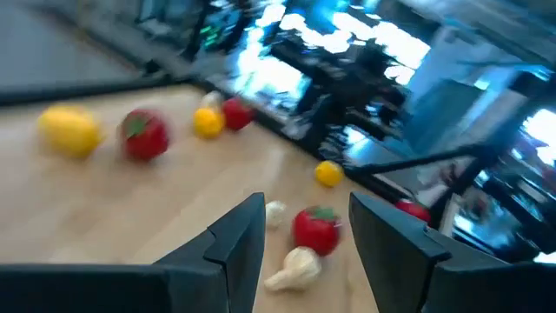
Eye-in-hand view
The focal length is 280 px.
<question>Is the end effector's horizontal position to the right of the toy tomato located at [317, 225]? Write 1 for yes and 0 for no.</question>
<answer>0</answer>
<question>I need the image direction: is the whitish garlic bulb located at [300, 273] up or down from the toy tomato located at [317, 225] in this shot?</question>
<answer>down</answer>
